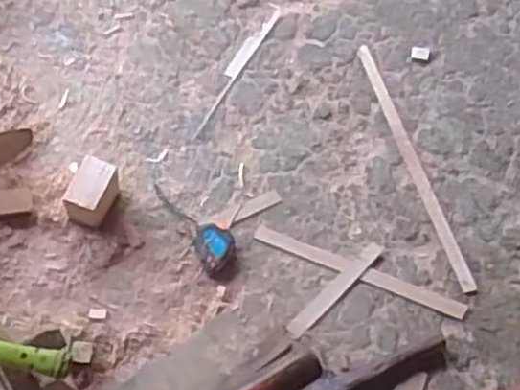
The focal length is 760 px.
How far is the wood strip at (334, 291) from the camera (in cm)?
140.9
